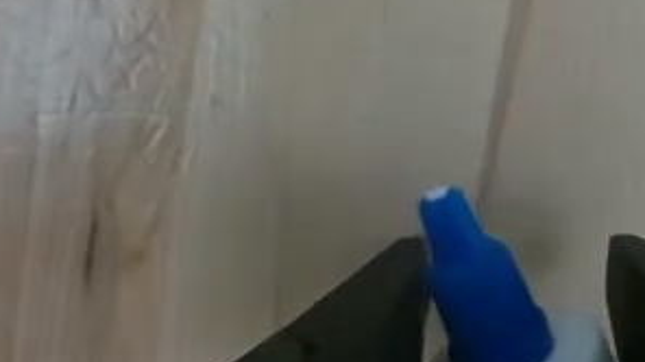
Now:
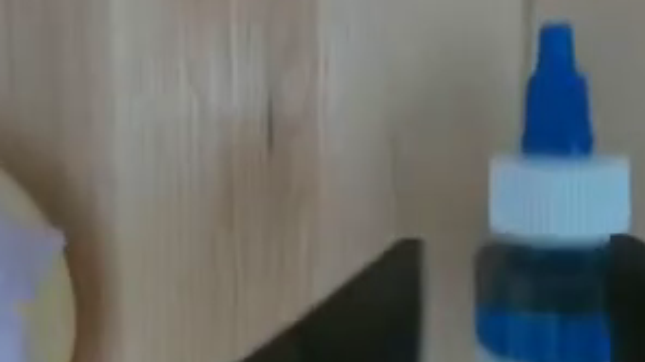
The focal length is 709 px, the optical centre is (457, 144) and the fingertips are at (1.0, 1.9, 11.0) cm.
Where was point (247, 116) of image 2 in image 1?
[53, 230]
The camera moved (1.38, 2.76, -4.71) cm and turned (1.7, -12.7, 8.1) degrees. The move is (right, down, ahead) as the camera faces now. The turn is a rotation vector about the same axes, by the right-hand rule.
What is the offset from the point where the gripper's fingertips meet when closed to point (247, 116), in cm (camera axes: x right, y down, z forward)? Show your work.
In image 1: (53, 230)
Lens distortion: small
Without the rotation = (53, 230) rotated by (-1.7, 12.7, -8.1) degrees = (254, 284)
Shift in y = 284 − 116 = 168 px
Pixels from centre = 284 − 144 = 140 px
Depth = (focal length × move down − pixels from centre × move ahead) / shift = (709 × 2.76 − 140 × (-4.71)) / 168 = (1956.84 − (-659.4)) / 168 = 2616.24 / 168 = 15.6 cm
Right of the camera = (x − centre x) × depth / focal length = (247 − 457) × 15.6 / 709 = -4.6 cm
Down from the camera = (y − centre y) × depth / focal length = (116 − 144) × 15.6 / 709 = -0.6 cm
From the fingertips = (right, down, depth) − fingertips = (-4.6, -0.6, 15.6) − (1.0, 1.9, 11.0) = (-5.6, -2.5, 4.6) cm
Between the fingers? no
